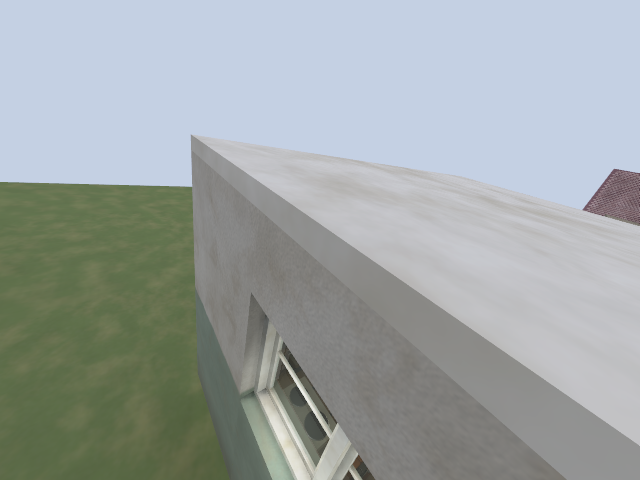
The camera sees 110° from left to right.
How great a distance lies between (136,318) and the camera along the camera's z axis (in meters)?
3.198

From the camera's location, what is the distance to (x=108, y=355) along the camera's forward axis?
269.4 cm

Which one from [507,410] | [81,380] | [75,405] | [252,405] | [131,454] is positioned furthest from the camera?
[81,380]

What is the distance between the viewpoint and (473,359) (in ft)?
1.136

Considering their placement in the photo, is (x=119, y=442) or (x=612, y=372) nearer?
(x=612, y=372)

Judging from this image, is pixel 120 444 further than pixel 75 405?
No

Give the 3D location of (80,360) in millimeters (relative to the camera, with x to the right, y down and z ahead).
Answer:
(-2754, 1385, 2583)

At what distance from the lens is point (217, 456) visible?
212.7 cm

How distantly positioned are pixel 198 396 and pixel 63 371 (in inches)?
58.06

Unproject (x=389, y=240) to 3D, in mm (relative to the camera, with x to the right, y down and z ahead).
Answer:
(183, 1, 593)

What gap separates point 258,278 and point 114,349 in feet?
10.338

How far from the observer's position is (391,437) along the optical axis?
0.491m

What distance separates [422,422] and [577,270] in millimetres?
736

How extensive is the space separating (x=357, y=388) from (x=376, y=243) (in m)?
0.362

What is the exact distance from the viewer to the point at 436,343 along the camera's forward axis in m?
0.388

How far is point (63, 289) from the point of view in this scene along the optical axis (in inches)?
132.12

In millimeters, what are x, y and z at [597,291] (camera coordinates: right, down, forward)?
(735, 136, 595)

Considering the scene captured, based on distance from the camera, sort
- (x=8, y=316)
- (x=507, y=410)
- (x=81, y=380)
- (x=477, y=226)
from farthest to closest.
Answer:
(x=8, y=316) → (x=81, y=380) → (x=477, y=226) → (x=507, y=410)

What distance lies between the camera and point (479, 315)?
0.379 metres

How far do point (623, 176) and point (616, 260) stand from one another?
18.059 meters

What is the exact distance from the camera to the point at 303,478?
1105mm

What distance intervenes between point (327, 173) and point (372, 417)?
3.722ft

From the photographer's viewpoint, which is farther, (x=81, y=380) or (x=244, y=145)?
(x=81, y=380)
